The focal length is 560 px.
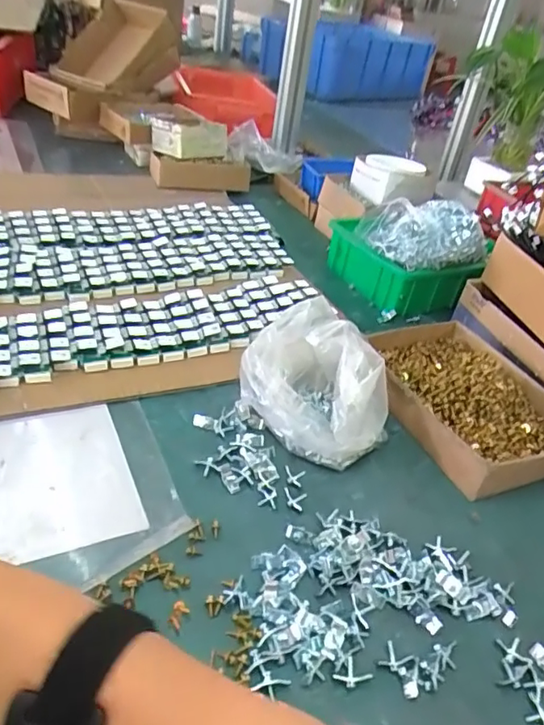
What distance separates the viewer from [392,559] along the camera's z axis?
43.6 centimetres

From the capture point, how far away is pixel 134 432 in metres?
0.509

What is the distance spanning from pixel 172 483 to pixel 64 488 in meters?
0.086

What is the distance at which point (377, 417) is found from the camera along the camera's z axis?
509mm

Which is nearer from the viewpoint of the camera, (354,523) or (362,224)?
(354,523)

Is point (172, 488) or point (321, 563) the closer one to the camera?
point (321, 563)

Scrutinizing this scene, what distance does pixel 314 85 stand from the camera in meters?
1.770

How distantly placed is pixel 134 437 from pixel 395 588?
0.833 feet

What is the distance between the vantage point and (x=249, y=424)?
54.0 centimetres

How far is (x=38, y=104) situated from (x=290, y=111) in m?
0.520

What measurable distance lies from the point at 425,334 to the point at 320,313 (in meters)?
0.161

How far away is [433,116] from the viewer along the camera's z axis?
187.9cm

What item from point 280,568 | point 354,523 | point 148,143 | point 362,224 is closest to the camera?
point 280,568

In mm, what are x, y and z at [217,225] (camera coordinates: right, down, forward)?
(-82, -207, 846)

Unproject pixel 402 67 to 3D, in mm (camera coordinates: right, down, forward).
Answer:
(468, -1059, 2009)

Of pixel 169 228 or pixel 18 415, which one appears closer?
pixel 18 415

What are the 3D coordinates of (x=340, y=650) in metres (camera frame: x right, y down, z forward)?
(0.046, 0.193, 0.375)

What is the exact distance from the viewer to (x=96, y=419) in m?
0.509

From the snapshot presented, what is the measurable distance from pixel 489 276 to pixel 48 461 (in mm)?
555

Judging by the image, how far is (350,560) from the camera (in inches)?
16.92

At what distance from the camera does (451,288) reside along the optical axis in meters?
0.771

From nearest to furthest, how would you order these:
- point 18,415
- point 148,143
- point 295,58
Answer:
point 18,415 → point 295,58 → point 148,143

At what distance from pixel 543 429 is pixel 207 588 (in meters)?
0.373
